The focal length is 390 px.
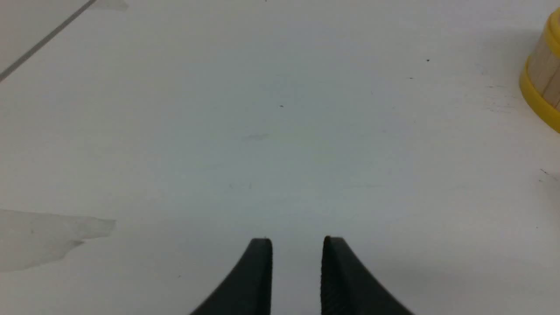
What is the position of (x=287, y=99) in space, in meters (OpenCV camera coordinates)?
(0.005, -0.060, 0.379)

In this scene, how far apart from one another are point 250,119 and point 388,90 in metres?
0.146

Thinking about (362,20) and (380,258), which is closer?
(380,258)

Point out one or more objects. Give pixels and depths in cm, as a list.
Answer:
- steamer [544, 79]: 36.4 cm

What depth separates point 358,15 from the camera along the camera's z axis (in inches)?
20.71

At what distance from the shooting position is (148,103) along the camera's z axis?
36.7 centimetres

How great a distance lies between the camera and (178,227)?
0.266 meters

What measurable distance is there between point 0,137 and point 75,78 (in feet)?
0.316

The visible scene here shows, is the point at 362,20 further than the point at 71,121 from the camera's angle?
Yes

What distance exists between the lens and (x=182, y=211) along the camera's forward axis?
0.905ft

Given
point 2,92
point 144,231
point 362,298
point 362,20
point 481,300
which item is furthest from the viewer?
point 362,20

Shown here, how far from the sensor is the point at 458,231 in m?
0.271

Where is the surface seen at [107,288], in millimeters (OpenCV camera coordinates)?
(-102, 74, 232)

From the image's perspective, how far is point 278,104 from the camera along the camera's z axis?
37.4 centimetres

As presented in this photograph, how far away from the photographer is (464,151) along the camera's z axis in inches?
13.09

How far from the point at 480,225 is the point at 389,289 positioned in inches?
3.45

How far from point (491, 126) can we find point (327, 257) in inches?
12.32

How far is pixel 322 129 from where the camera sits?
34.7 cm
